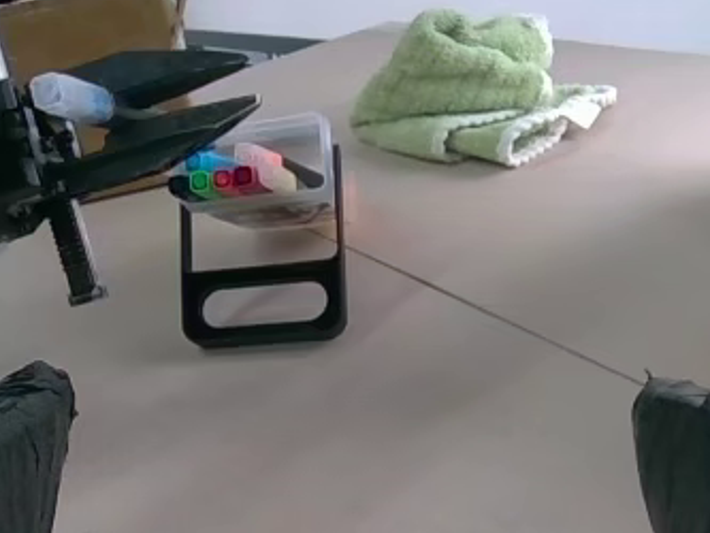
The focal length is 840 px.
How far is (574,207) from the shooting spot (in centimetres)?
48.2

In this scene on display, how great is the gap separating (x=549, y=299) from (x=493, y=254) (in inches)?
2.13

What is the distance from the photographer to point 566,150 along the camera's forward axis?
0.560m

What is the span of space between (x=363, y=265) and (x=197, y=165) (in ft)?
0.408

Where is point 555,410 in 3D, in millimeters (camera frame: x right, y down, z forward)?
(76, 55, 326)

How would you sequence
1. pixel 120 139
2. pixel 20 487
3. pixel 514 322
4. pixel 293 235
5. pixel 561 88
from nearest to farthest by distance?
pixel 20 487
pixel 120 139
pixel 514 322
pixel 293 235
pixel 561 88

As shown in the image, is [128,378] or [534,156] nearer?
[128,378]

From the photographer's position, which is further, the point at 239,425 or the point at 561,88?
the point at 561,88

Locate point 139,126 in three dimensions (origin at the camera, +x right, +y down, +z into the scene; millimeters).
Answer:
(-80, -52, 312)

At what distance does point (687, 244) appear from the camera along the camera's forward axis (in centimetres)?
42.6

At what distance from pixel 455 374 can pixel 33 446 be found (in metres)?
0.283

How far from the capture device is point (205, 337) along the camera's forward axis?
0.382 metres

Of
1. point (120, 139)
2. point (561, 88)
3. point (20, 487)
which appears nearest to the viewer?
point (20, 487)

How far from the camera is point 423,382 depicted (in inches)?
13.92

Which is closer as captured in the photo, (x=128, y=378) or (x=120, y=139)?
(x=120, y=139)

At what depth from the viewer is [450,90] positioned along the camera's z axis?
56.1cm

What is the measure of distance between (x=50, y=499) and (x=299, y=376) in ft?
0.913

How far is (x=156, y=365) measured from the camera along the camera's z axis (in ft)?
1.288

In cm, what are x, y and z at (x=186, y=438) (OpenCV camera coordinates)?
(-6.9, 7.1, 34.0)

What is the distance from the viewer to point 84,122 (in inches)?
12.07

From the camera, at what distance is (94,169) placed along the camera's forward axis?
298 millimetres

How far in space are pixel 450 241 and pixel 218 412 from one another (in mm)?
173

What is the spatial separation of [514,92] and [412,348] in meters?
0.250
